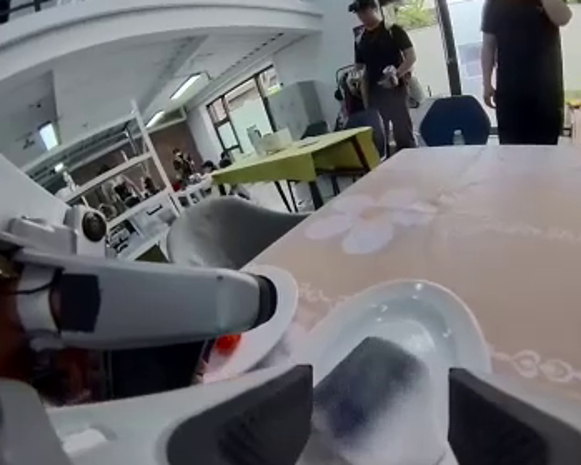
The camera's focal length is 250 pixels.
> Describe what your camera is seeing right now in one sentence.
My gripper is over a white dish on a table with a flower-patterned cover, in a bright room with chairs, a table with a green cover, and people standing in the background.
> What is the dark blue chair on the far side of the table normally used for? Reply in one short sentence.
It is normally used for sitting on.
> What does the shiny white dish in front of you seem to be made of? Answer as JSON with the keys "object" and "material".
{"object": "white dish", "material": "glazed ceramic or smooth plastic"}
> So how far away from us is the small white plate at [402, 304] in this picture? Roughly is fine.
164 mm
